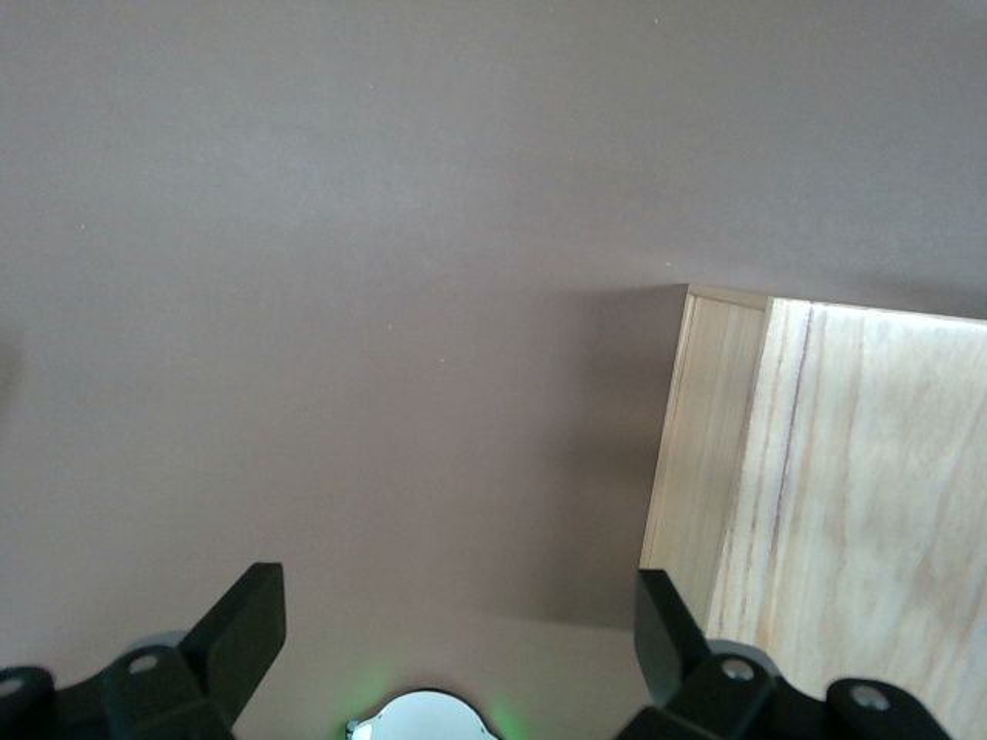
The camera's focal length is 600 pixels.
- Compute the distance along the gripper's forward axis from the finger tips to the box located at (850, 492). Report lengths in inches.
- about 11.0 in
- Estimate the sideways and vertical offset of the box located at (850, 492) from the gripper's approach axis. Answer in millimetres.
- right: 275 mm / down: 50 mm
